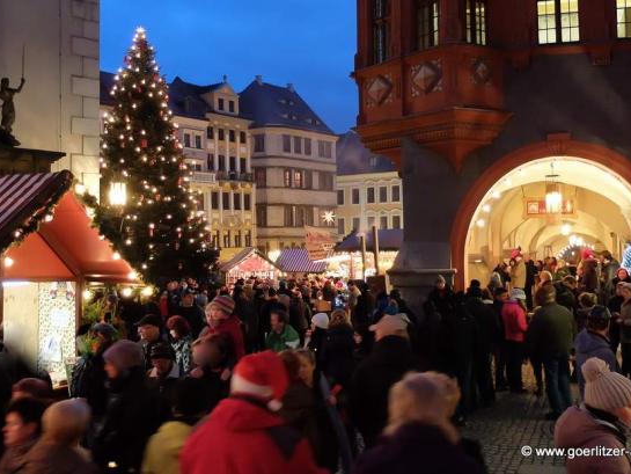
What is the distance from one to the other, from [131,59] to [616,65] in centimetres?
1687

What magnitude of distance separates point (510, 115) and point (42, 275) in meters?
11.4

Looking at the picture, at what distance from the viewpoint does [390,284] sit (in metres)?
19.9

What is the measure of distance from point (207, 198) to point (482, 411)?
58365 millimetres

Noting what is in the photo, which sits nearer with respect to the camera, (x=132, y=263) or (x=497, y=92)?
(x=497, y=92)

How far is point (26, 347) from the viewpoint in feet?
37.8

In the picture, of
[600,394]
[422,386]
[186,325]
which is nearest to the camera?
[422,386]

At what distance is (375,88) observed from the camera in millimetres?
19813

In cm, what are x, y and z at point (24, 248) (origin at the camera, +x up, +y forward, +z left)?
(-15, 1081, 369)

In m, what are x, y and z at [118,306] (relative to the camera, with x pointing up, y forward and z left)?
(-1.22, 14.90, 3.46)

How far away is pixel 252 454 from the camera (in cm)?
397

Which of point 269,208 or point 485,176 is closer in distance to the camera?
point 485,176

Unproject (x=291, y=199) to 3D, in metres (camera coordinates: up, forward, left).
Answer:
(3.40, 77.34, 2.23)

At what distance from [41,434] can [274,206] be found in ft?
233

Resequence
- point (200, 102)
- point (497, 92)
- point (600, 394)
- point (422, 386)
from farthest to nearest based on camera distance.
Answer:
1. point (200, 102)
2. point (497, 92)
3. point (600, 394)
4. point (422, 386)

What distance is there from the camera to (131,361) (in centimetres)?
603

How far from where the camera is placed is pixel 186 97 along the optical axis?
226 feet

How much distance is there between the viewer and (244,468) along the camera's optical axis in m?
3.95

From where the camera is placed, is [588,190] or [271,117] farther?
[271,117]

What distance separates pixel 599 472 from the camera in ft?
14.7

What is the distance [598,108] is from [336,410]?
43.7 ft

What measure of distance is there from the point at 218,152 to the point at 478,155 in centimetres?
5384

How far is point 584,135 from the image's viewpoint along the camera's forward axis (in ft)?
60.5
